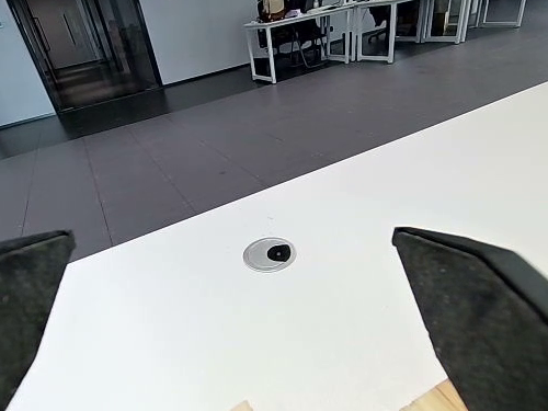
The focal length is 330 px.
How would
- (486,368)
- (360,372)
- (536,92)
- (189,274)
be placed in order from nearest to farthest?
1. (486,368)
2. (360,372)
3. (189,274)
4. (536,92)

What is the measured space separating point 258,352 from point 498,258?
0.23m

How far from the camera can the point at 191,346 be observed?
273 millimetres

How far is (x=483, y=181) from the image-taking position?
0.46m

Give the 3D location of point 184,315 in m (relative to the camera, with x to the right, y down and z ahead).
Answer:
(-0.085, 0.105, 0.305)

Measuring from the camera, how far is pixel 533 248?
33.7cm

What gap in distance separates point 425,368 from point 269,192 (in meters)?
0.32

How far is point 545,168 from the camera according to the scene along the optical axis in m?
0.47

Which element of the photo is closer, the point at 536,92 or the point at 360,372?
the point at 360,372

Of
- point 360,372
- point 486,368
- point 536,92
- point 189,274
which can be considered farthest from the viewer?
point 536,92

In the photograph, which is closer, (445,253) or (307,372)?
(445,253)

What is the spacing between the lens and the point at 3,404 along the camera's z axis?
0.06 metres

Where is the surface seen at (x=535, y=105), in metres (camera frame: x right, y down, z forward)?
(0.494, -0.186, 0.676)

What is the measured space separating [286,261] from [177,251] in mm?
139

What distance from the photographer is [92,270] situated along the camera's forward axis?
381 millimetres

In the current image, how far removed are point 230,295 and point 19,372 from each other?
26.1 cm

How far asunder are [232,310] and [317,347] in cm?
8.7

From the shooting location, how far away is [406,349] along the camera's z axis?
0.836ft

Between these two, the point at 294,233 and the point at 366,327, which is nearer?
the point at 366,327

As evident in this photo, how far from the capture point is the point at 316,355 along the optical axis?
25.6 cm

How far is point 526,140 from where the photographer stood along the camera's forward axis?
546 millimetres

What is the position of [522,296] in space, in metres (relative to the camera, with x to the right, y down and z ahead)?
(0.040, 0.015, 0.056)

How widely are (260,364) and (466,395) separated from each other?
0.21m
